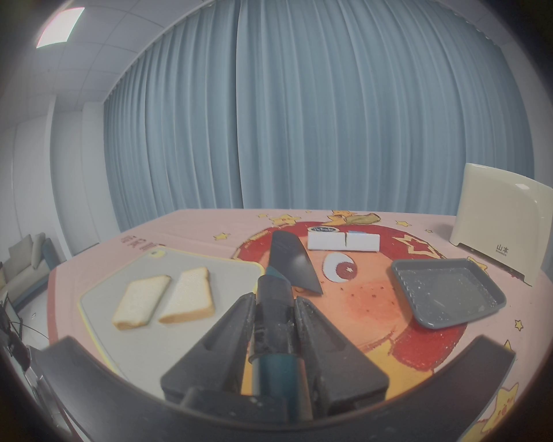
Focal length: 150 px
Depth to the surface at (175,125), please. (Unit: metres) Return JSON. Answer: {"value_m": 1.033}
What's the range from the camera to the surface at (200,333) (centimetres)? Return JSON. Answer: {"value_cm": 10.5}
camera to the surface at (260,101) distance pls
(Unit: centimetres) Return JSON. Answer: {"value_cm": 83.2}
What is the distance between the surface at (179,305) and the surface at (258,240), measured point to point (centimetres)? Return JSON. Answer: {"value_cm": 18.2}
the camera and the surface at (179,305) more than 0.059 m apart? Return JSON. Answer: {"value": true}
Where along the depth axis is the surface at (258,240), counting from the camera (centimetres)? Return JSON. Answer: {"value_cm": 28.7}
